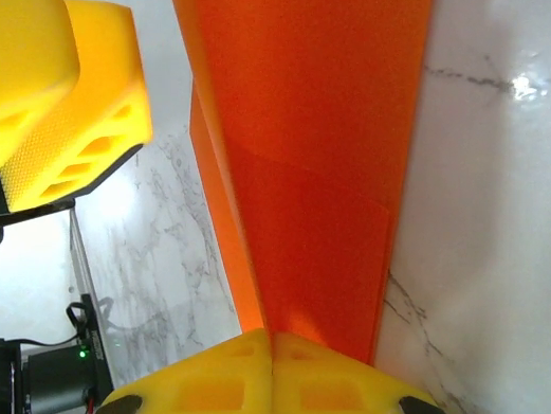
Along the viewing direction, how far away is point (424, 389)? Answer in inches. -> 2.8
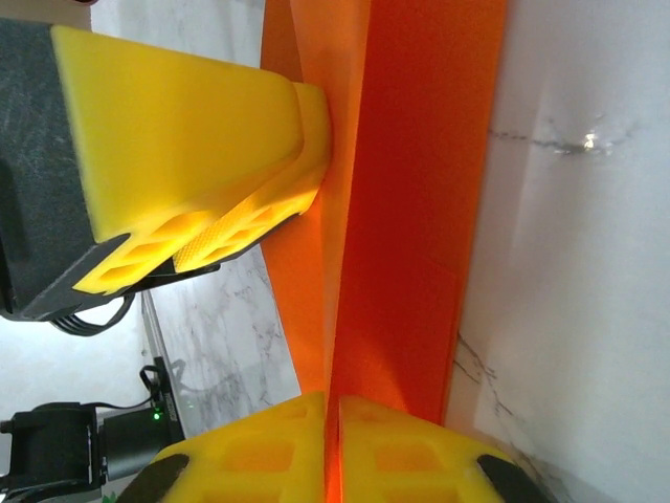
Along the viewing direction, how far away is point (539, 256)? Answer in inches. -> 2.4
